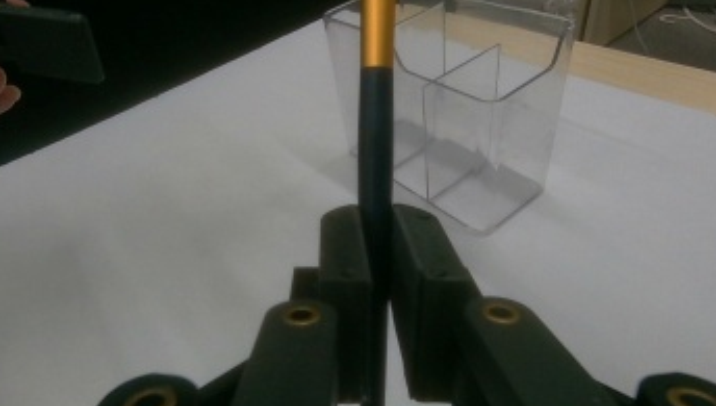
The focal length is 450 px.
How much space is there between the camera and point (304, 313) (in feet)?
0.213

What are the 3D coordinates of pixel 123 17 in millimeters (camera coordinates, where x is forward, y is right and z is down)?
(564, -299, -237)

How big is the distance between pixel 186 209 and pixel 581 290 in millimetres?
243

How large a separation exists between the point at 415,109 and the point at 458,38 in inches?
2.32

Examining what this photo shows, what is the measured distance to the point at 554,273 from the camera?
0.234m

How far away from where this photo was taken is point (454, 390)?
0.075m

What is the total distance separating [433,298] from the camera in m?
0.072

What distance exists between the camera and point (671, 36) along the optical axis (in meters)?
1.736

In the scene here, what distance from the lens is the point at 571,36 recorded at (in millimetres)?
213

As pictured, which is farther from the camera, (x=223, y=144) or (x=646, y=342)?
(x=223, y=144)

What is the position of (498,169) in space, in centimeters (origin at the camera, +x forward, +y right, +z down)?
(23.2, 7.0, -1.7)

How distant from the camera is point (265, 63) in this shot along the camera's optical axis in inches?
17.69

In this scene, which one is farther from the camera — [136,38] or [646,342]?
[136,38]

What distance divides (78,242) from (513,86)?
0.290 meters

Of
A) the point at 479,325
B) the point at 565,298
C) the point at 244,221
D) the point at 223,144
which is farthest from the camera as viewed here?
the point at 223,144

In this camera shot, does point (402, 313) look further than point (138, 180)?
No

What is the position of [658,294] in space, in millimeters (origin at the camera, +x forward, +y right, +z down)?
(219, 141, 43)

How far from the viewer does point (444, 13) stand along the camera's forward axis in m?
0.268

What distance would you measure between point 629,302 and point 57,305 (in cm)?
30.7

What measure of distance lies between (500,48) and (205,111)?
0.846 feet

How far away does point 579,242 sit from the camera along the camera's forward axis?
24.7cm

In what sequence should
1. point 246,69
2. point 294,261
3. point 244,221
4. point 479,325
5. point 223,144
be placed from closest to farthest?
point 479,325, point 294,261, point 244,221, point 223,144, point 246,69

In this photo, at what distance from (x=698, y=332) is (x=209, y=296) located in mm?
236
